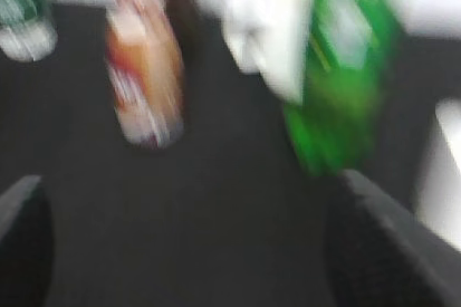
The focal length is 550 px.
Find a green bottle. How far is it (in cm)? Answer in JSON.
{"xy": [352, 21], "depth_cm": 32.0}
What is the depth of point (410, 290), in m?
0.082
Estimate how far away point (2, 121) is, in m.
0.464
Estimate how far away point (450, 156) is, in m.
0.316
